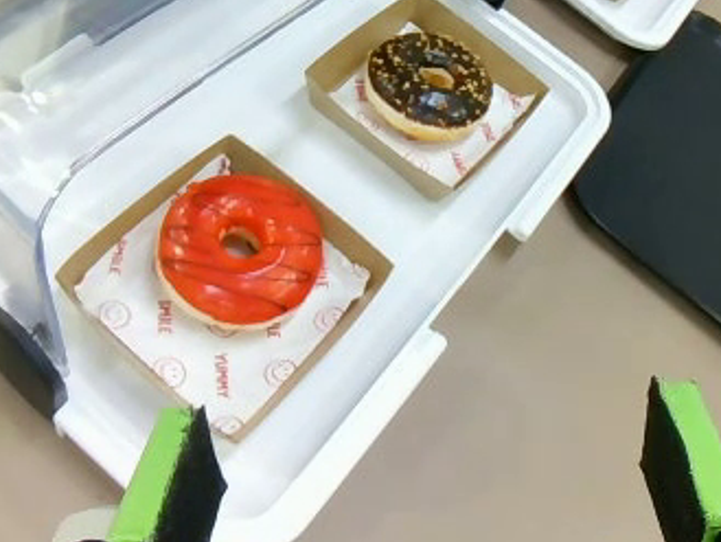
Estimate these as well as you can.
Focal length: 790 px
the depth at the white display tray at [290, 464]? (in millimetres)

Its depth is about 401 millimetres.

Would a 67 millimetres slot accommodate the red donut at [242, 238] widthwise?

No.

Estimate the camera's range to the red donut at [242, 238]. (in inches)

About 17.4 inches from the camera.

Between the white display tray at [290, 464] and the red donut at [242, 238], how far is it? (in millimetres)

Around 129 millimetres, point to point.

